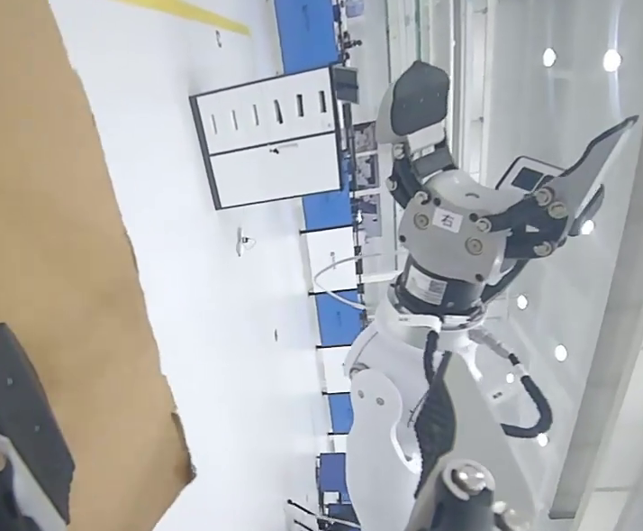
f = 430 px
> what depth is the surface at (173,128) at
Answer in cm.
Roughly 230.6 cm
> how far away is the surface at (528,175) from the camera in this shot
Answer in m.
Roughly 0.376 m
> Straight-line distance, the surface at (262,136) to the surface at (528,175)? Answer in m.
Roughly 2.429 m
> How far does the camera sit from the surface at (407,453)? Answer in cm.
Roughly 33.5 cm
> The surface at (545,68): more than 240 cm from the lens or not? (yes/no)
Yes
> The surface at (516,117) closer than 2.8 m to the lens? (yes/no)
No
